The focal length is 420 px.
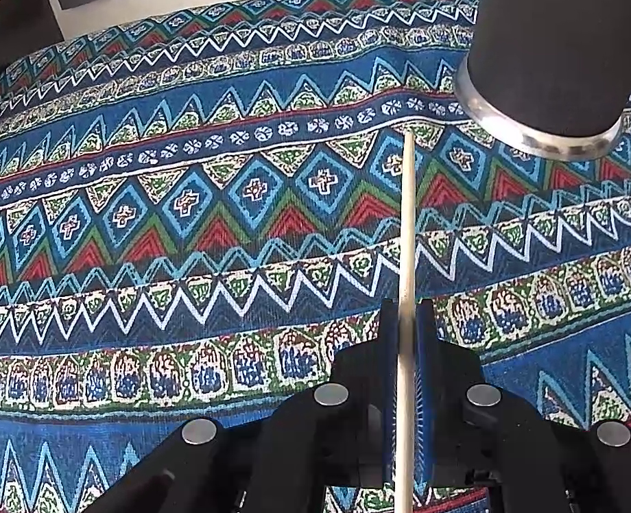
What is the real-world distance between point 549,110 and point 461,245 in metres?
0.091

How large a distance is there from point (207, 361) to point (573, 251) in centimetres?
17.2

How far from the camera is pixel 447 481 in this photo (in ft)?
0.225

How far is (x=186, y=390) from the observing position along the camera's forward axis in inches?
6.40

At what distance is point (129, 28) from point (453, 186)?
0.323 meters

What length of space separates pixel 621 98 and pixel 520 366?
0.161 meters

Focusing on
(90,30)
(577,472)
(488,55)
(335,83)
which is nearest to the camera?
(577,472)

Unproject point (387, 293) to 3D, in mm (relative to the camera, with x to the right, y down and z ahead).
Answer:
(30, 16, 174)

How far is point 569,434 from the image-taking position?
67 millimetres

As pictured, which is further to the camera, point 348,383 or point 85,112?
point 85,112

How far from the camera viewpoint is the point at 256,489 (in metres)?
0.060

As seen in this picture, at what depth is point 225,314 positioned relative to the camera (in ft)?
0.584

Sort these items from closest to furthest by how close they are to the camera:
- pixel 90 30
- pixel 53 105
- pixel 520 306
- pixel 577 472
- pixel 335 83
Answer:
pixel 577 472, pixel 520 306, pixel 335 83, pixel 53 105, pixel 90 30

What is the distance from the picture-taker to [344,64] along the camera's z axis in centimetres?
26.1

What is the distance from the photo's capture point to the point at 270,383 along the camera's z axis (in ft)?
0.526

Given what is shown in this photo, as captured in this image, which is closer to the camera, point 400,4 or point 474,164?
point 474,164

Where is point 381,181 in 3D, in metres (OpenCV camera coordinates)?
(0.032, -0.037, 0.205)

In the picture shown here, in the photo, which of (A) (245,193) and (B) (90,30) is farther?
(B) (90,30)

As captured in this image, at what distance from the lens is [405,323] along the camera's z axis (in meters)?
0.120

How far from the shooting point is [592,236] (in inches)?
6.92

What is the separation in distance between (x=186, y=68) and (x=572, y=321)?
29.0 cm

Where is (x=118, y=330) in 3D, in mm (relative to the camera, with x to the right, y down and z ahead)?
(-91, 35, 177)

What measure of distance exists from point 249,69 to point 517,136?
0.593 ft
